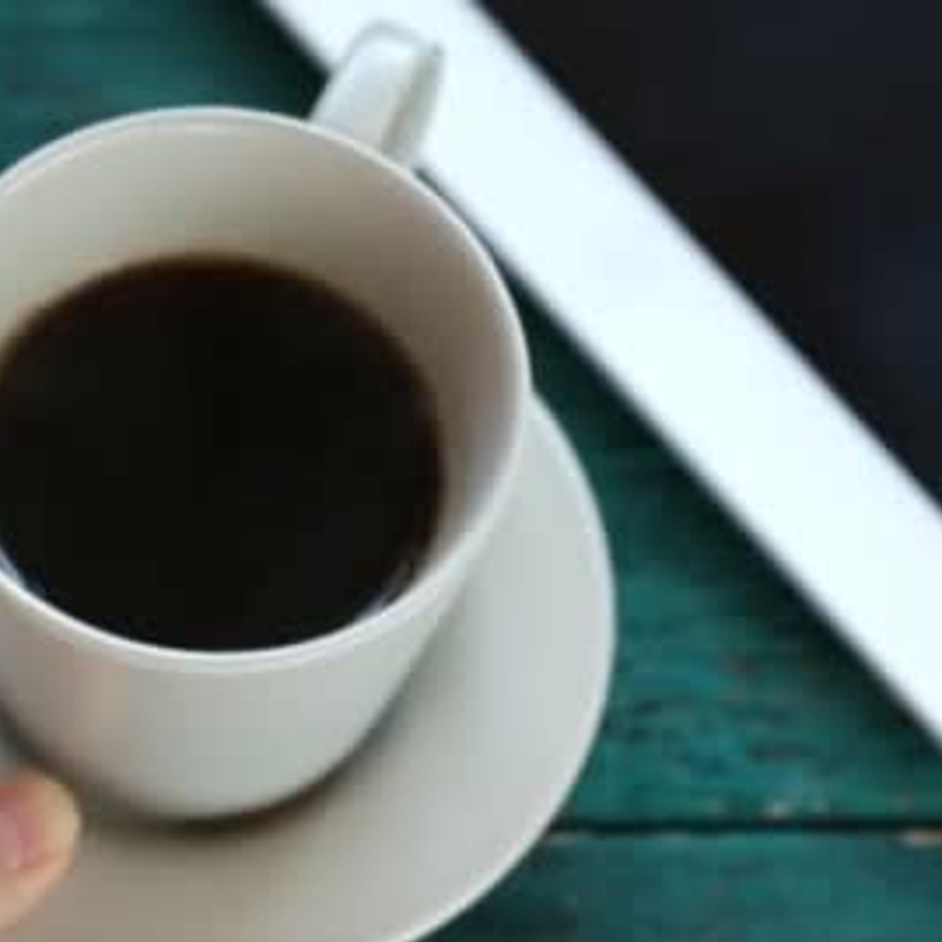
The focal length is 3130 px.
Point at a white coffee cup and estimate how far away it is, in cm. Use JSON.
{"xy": [288, 225], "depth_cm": 43.9}
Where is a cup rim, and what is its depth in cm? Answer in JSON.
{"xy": [169, 653], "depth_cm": 39.1}
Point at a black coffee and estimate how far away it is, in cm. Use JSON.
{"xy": [208, 456], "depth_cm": 46.2}
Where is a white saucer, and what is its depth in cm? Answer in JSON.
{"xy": [243, 870], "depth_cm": 46.6}
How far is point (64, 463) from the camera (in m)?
0.46
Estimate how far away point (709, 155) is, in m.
0.53
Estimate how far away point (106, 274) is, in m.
0.45
